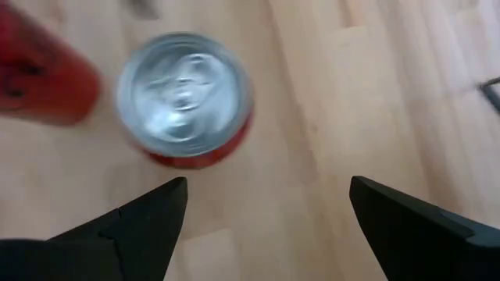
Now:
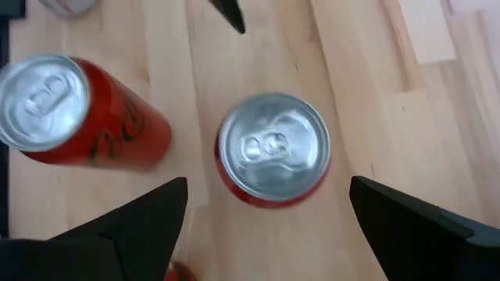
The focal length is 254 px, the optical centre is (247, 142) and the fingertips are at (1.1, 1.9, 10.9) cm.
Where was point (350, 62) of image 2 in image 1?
out of view
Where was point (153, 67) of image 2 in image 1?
[69, 3]
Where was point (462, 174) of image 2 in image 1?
[399, 119]
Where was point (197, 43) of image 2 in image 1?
out of view
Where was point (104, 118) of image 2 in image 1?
out of view
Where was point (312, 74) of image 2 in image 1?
[254, 12]
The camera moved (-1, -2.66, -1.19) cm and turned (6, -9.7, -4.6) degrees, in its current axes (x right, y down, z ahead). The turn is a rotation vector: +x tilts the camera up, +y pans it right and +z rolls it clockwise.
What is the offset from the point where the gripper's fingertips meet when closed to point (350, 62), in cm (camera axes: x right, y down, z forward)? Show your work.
In image 1: out of view, so can't triangulate
Estimated depth ≈ 26.1 cm
Right of the camera = (x − centre x) × depth / focal length = (350 − 247) × 26.1 / 254 = 10.6 cm
Down from the camera = (y − centre y) × depth / focal length = (62 − 142) × 26.1 / 254 = -8.2 cm
Offset = (right, down, depth) − fingertips = (10.6, -8.2, 26.1) − (1.1, 1.9, 10.9) = (9.5, -10.1, 15.2) cm
Between the fingers? no
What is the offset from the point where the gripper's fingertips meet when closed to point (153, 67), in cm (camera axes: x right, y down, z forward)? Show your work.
In image 1: (69, 3)
Lens distortion: small
Without the rotation = (69, 3) rotated by (-6, 9.7, 4.6) degrees = (142, 36)
Disparity in y = 36 − 67 = -31 px
Pixels from centre = 36 − 142 = -106 px
Depth = (focal length × move down − pixels from centre × move ahead) / disparity = (254 × (-2.66) − (-106) × (-1.19)) / (-31) = (-675.64 − 126.14) / (-31) = -801.78 / (-31) = 25.9 cm
Right of the camera = (x − centre x) × depth / focal length = (153 − 247) × 25.9 / 254 = -9.6 cm
Down from the camera = (y − centre y) × depth / focal length = (67 − 142) × 25.9 / 254 = -7.6 cm
Offset = (right, down, depth) − fingertips = (-9.6, -7.6, 25.9) − (1.1, 1.9, 10.9) = (-10.7, -9.5, 15.0) cm
Between the fingers? no
